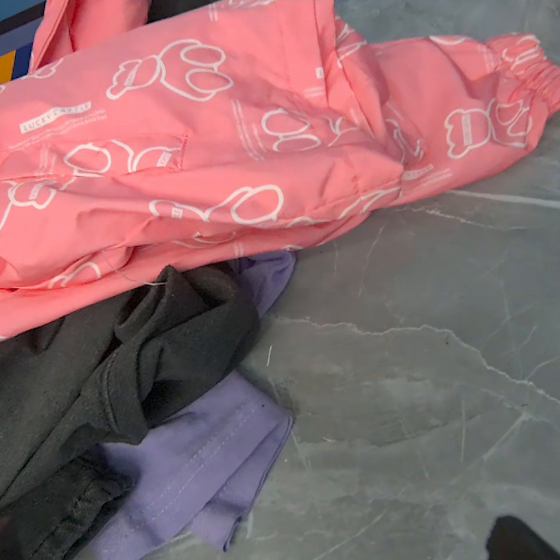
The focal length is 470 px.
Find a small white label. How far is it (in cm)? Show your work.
Location: (51, 114)
Edge pixels: (19, 128), (90, 102)
Apparent size = √((90 − 19)² + (128 − 102)²) = 76 px
Actual size ≈ 4.1 cm
Depth = focal length × actual size ÷ apparent size = 470 × 4.1 ÷ 76 = 25.4 cm
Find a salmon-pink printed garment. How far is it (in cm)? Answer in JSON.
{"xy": [190, 140], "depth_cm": 23.7}
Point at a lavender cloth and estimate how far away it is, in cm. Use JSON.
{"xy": [199, 465], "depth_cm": 24.5}
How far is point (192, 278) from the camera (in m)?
0.241
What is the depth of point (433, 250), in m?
0.278
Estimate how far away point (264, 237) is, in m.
0.249
